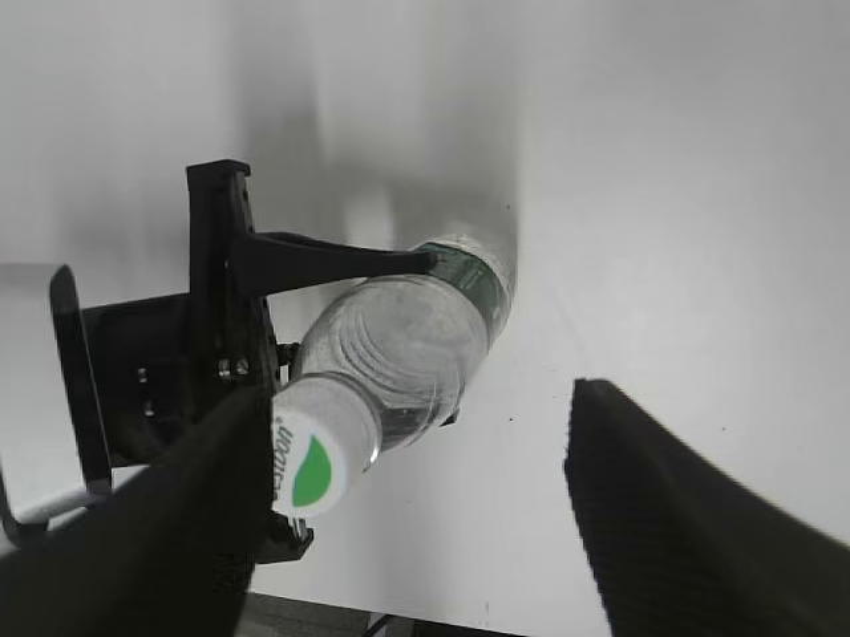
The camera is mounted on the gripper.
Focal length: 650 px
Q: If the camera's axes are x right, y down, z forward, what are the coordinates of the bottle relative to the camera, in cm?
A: (-1.2, 2.0, 20.2)
